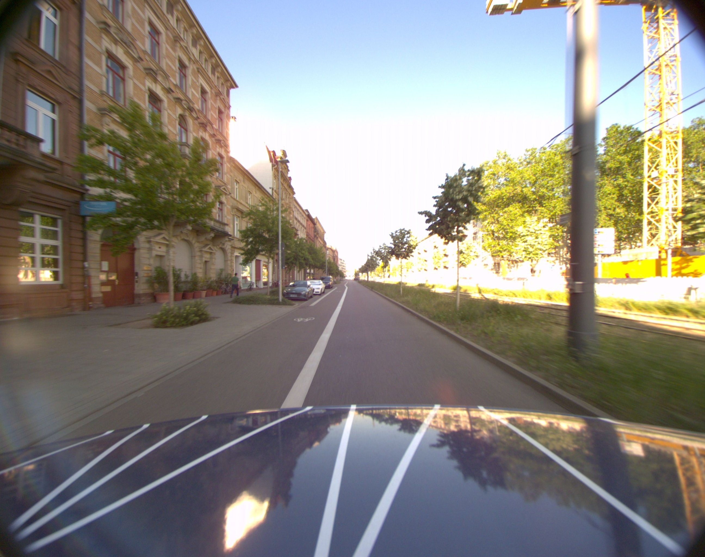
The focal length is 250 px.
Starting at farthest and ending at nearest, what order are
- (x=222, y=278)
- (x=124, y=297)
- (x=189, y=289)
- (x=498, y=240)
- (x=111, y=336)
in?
(x=498, y=240)
(x=222, y=278)
(x=189, y=289)
(x=124, y=297)
(x=111, y=336)

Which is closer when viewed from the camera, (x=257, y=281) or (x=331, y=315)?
(x=331, y=315)

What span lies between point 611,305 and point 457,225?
9.53m

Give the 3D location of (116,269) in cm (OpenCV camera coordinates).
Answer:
(-1143, -56, 1193)

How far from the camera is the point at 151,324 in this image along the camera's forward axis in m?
7.71

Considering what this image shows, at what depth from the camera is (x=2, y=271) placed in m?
7.82

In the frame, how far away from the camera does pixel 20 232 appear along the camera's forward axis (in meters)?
8.63

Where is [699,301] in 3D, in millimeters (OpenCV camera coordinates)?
(14036, 834, 10056)

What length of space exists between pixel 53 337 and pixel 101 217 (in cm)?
561

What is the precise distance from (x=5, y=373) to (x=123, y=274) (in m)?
9.80

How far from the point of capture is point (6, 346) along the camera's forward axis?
5686 millimetres

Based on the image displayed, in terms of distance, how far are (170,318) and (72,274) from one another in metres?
5.85

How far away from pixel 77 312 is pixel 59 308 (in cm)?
52

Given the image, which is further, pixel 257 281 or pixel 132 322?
pixel 257 281

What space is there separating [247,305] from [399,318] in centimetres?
877

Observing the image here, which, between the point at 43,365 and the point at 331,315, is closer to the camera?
the point at 43,365

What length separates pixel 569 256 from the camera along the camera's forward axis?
378 cm

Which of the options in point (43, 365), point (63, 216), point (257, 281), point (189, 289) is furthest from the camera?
point (257, 281)

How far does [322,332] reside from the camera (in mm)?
7886

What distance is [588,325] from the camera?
3.61 meters

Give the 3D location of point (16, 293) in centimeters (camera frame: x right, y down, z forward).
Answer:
(-1108, 40, 814)

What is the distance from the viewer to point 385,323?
919cm

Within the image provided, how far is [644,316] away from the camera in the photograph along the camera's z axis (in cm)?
1009
